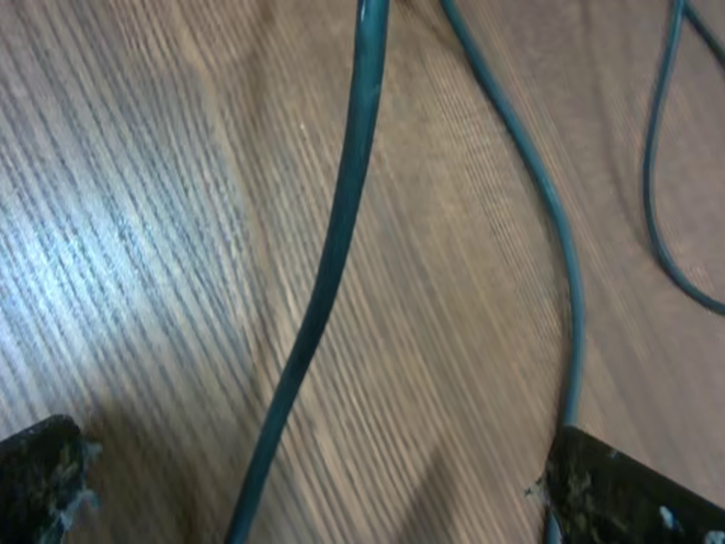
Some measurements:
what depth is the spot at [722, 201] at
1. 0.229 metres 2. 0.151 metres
1

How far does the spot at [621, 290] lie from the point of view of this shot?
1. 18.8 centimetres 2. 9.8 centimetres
1

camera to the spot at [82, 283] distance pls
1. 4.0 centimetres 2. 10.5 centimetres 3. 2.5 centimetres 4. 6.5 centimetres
2

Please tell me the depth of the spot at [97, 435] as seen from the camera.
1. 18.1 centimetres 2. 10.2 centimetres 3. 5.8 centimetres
2

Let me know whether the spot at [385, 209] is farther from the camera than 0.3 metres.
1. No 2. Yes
1

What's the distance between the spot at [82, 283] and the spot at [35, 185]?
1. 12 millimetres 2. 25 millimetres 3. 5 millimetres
2

